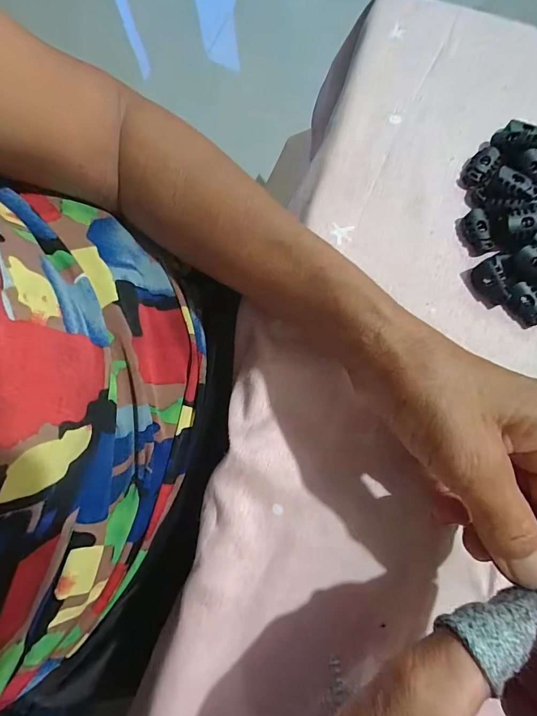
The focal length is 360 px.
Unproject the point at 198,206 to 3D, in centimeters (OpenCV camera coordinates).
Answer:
(-4.0, -8.6, 20.5)

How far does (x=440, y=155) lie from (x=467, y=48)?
0.305 feet

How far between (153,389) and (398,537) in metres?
0.16

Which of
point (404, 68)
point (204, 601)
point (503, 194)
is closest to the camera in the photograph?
point (204, 601)

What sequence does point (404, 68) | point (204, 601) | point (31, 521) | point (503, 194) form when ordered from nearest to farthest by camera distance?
point (31, 521) < point (204, 601) < point (503, 194) < point (404, 68)

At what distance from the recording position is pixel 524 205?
228 mm

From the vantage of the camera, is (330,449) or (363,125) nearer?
(330,449)

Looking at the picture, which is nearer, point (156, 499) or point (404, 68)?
point (156, 499)

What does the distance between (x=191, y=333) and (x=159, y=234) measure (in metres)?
0.07

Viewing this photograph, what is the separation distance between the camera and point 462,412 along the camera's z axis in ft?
0.46

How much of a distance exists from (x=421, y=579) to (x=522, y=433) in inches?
4.18

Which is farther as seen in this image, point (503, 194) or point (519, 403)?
point (503, 194)

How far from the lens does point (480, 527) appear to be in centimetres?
14.4

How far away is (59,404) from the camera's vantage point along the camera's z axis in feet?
0.45

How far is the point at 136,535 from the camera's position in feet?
0.68

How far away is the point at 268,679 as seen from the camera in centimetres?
18.6

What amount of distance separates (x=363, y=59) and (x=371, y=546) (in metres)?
0.34

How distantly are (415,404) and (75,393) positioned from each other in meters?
0.14

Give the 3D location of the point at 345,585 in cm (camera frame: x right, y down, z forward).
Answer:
(4.3, 12.5, 20.0)

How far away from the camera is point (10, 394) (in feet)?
0.39

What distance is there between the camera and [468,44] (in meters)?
0.27

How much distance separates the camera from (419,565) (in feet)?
0.66

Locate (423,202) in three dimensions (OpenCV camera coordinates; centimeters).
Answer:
(10.7, -10.8, 24.9)
